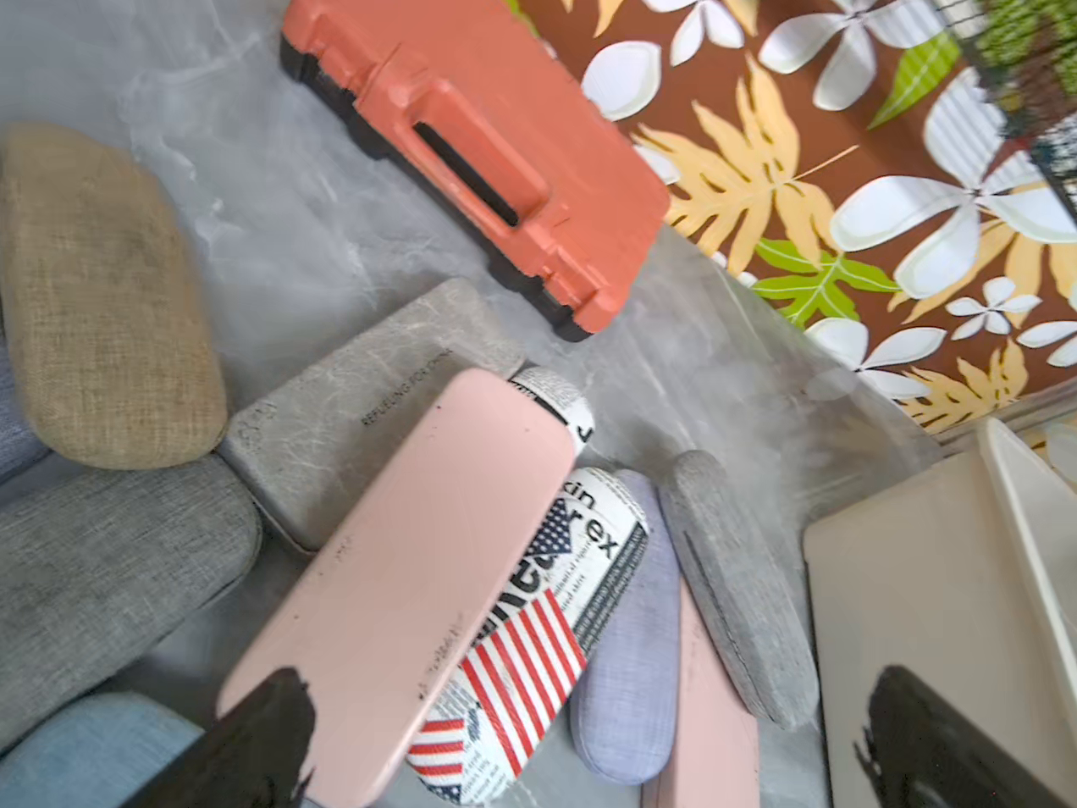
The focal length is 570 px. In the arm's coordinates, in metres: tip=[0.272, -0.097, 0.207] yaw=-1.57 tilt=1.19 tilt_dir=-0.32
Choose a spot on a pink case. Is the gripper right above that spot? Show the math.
Pink case: at (411, 583)
Spot straight below the gripper: (270, 761)
Offset right in the picture ~ 0.022 m
Offset up in the picture ~ 0.055 m
Picture right, in the arm's axes = (cos(yaw), sin(yaw)) = (cos(-1.57), sin(-1.57)) = (0.001, -1.000)
Picture up, in the arm's axes = (-sin(yaw), cos(yaw)) = (1.000, 0.001)
Move = offset right * picture right + offset up * picture up = 0.022 * (0.001, -1.000) + 0.055 * (1.000, 0.001) = (0.055, -0.022) m
Goal = tip + move = (0.272, -0.097) + (0.055, -0.022) = (0.327, -0.119) m
Distance to move = sqrt(0.055**2 + (-0.022)**2) = 0.059 m
Lined up (within 0.02 m)? 0.059 >= 0.02, so no
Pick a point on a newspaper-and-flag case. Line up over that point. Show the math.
Newspaper-and-flag case: at (536, 651)
Spot straight below the gripper: (270, 761)
Offset right in the picture ~ 0.091 m
Offset up in the picture ~ 0.042 m
Picture right, in the arm's axes = (cos(yaw), sin(yaw)) = (cos(-1.57), sin(-1.57)) = (0.001, -1.000)
Picture up, in the arm's axes = (-sin(yaw), cos(yaw)) = (1.000, 0.001)
Move = offset right * picture right + offset up * picture up = 0.091 * (0.001, -1.000) + 0.042 * (1.000, 0.001) = (0.042, -0.091) m
Goal = tip + move = (0.272, -0.097) + (0.042, -0.091) = (0.314, -0.188) m
Distance to move = sqrt(0.042**2 + (-0.091)**2) = 0.100 m
Lined up already (within 0.02 m)? 0.100 >= 0.02, so no
